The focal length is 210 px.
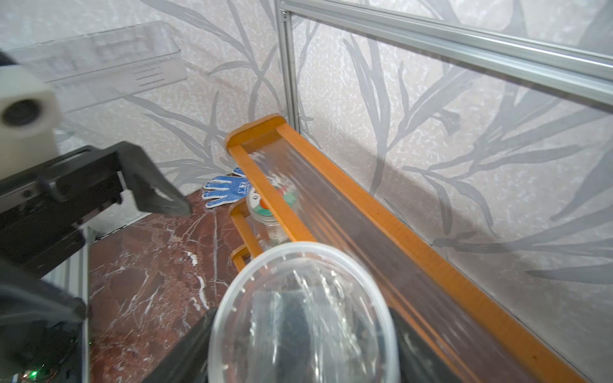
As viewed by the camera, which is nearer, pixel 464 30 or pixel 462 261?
pixel 464 30

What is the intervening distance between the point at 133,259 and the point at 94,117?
1.104 ft

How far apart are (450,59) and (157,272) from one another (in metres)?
0.729

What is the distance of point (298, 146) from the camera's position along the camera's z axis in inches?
12.77

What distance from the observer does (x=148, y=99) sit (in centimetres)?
54.8

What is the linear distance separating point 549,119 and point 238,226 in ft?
1.573

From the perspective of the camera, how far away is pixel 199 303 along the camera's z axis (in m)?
0.479

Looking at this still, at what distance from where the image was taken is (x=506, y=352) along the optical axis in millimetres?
161

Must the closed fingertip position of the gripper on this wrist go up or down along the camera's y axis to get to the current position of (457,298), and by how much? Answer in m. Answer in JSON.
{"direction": "down", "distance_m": 0.033}

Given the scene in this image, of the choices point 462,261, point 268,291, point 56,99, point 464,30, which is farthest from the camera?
point 462,261

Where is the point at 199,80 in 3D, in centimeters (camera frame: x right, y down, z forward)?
(-27.4, -28.7, 58.8)

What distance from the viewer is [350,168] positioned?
2.248 ft

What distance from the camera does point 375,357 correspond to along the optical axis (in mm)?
71

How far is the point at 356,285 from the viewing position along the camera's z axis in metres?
0.084

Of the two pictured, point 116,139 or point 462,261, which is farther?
point 116,139

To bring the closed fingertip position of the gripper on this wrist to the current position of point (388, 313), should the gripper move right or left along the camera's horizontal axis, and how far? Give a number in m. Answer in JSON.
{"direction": "right", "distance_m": 0.031}

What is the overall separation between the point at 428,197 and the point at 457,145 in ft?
0.447

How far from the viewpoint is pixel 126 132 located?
0.564 meters

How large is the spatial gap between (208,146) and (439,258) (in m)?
0.694

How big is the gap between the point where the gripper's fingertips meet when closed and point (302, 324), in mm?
14

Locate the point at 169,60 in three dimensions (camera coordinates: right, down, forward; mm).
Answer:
(-317, -302, 523)

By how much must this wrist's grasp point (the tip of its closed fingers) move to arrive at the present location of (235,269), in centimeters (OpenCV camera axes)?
(-15.5, 12.2, 42.5)

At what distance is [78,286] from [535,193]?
94.5 centimetres

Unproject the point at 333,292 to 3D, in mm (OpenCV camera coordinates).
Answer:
(14, 37, 85)

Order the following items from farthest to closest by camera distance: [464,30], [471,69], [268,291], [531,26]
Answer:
[471,69], [464,30], [531,26], [268,291]

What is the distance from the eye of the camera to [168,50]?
0.514 m

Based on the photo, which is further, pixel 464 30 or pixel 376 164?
pixel 376 164
